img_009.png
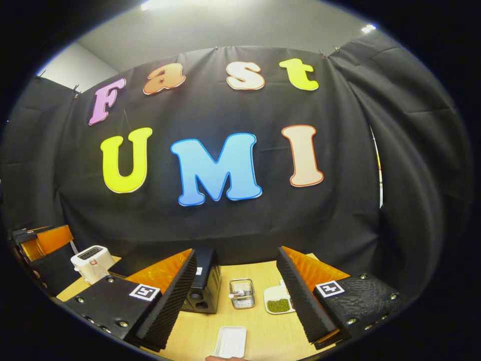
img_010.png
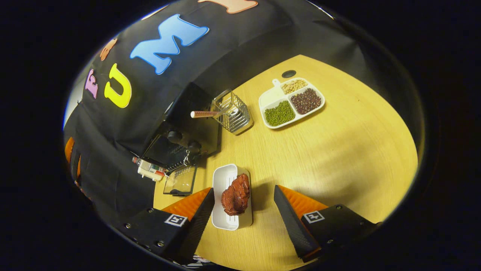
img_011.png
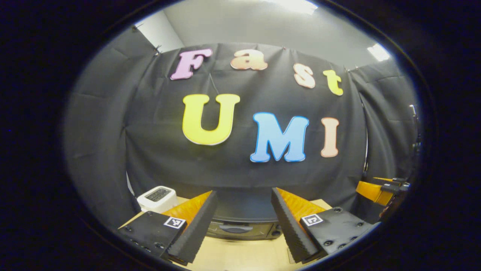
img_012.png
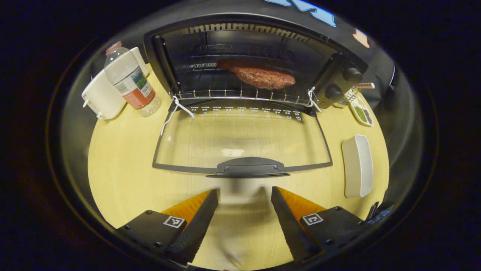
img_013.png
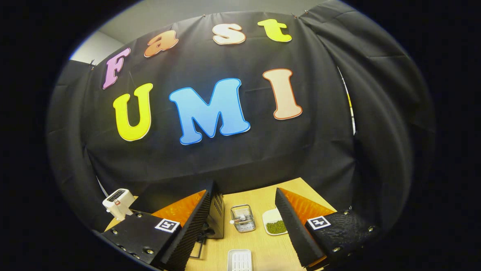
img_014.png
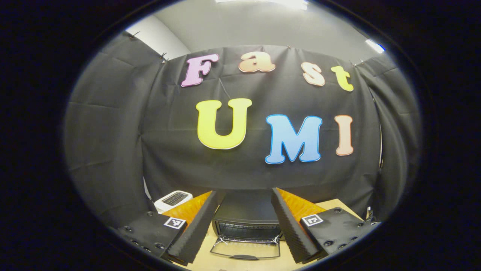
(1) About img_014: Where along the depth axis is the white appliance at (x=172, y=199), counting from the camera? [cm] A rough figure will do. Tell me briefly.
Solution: Close to 47 cm.
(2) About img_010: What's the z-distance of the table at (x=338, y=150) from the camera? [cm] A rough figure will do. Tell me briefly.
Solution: Somewhere near 16 cm.
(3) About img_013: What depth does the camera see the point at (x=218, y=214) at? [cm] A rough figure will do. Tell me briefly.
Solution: It's roughly 40 cm from the lens.
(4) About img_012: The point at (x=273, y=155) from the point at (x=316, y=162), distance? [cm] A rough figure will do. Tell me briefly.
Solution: Somewhere around 9 cm.
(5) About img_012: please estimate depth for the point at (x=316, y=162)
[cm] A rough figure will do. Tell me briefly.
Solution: Estimated at 18 cm.
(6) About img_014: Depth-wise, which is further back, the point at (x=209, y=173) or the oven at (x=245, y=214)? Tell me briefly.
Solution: My answer is the point at (x=209, y=173).
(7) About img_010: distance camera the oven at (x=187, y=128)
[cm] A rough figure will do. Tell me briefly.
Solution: It's 29 cm away.
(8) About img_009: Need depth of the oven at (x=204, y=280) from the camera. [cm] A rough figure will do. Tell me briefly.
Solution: Looks like 34 cm.
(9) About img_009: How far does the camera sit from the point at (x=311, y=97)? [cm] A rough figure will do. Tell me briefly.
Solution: 68 cm or so.
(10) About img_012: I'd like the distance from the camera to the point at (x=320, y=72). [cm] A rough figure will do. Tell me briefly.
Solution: I'd estimate 14 cm.
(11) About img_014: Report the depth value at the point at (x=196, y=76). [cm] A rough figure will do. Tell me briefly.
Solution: It's roughly 76 cm from the lens.
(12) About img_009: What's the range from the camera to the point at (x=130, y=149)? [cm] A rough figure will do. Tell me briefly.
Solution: The camera is 59 cm from the point at (x=130, y=149).
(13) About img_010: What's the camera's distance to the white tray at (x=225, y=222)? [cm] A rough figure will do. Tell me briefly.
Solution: That's 20 cm.
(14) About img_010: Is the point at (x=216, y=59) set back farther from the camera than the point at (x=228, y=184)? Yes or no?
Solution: Yes
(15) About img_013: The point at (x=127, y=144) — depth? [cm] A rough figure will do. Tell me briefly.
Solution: 54 cm from the camera.
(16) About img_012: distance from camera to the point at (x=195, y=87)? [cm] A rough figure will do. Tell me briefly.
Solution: It's roughly 18 cm from the lens.
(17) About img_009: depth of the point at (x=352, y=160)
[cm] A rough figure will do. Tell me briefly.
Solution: Maybe 66 cm.
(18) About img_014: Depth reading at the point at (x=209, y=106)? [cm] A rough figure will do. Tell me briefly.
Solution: The depth is 72 cm.
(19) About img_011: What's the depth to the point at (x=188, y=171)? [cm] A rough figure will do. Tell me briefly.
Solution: Its depth is about 69 cm.
